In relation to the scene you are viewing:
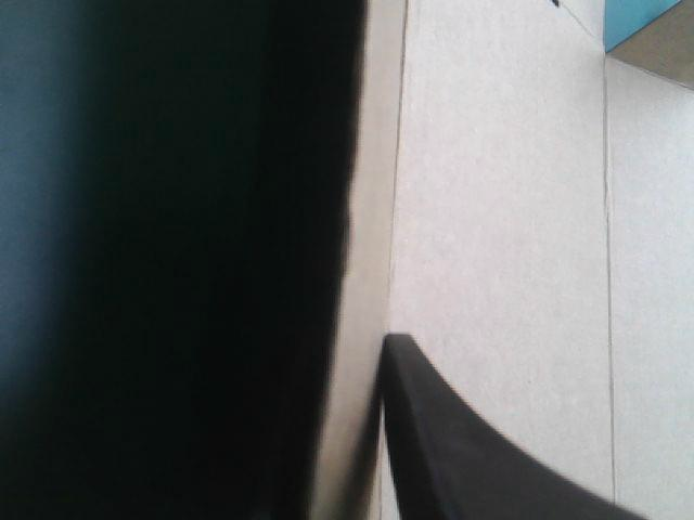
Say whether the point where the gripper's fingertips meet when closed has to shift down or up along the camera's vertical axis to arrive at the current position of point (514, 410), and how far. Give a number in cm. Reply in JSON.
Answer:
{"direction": "down", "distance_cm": 3.9}

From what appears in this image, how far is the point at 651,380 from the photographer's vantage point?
331 mm

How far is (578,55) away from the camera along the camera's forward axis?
0.30 m

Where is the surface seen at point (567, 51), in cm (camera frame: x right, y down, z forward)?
(12.1, -9.8, 29.0)

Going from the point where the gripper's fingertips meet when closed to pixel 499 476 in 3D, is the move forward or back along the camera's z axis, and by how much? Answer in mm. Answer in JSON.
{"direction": "back", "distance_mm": 54}

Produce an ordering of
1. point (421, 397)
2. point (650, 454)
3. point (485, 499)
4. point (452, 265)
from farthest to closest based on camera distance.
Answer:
point (650, 454)
point (452, 265)
point (421, 397)
point (485, 499)

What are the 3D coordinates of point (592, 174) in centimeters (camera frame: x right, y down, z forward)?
(13.8, -3.2, 29.8)

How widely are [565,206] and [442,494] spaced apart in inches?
9.23

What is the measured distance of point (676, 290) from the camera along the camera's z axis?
1.269 feet

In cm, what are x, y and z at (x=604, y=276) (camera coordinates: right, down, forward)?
(14.4, 2.4, 29.7)

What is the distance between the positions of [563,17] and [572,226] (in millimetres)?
115

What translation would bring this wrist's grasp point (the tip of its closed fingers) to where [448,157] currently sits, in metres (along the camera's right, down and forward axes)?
(0.038, -0.060, 0.080)

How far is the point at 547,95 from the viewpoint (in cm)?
26.6

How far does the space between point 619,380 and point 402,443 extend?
253mm

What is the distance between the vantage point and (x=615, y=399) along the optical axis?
0.29 metres

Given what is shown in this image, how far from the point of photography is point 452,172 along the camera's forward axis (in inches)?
7.90

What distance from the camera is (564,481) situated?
65mm

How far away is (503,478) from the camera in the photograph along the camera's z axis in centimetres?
6.6

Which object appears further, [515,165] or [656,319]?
[656,319]

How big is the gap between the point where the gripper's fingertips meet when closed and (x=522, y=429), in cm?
13.1

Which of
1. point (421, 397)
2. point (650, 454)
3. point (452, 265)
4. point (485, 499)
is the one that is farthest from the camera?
point (650, 454)

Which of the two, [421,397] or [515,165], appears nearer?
[421,397]

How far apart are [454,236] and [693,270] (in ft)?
1.06

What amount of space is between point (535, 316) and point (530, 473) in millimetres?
180

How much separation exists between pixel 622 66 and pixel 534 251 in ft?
0.63

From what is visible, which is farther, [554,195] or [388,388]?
[554,195]

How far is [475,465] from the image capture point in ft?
0.23
